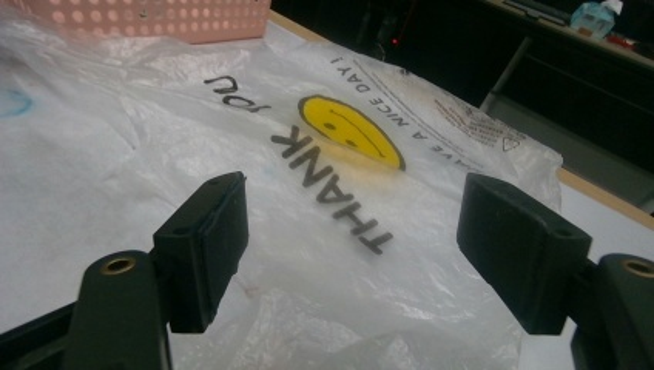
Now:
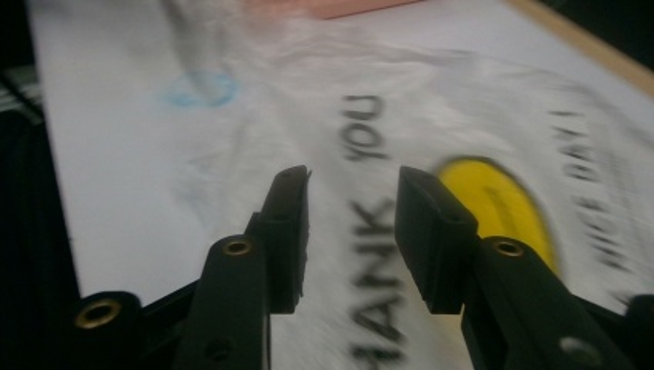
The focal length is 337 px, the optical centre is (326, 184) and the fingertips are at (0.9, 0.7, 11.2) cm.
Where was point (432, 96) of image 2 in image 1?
[258, 70]
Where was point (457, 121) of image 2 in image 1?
[283, 80]
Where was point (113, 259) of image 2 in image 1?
out of view
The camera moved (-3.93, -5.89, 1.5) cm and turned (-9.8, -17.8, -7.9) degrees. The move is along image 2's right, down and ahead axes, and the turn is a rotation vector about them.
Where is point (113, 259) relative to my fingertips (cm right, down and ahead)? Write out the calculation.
Same point in image 1: out of view, so can't triangulate
Depth by eye ~ 18.6 cm
Right of the camera ~ -11.9 cm
Down from the camera ~ 4.2 cm
Offset = (right, down, depth) - fingertips = (-11.9, 4.2, 18.6) - (0.9, 0.7, 11.2) = (-12.8, 3.5, 7.4) cm
Between the fingers? no
